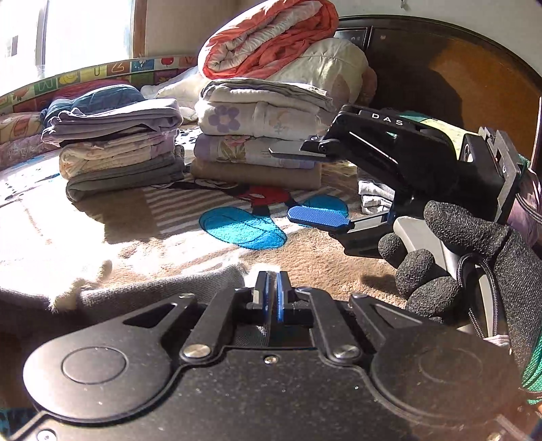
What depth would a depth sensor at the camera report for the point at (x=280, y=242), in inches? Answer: 11.7
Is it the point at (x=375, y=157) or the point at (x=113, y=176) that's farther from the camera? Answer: point at (x=113, y=176)
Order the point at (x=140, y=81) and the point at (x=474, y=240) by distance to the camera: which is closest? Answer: point at (x=474, y=240)
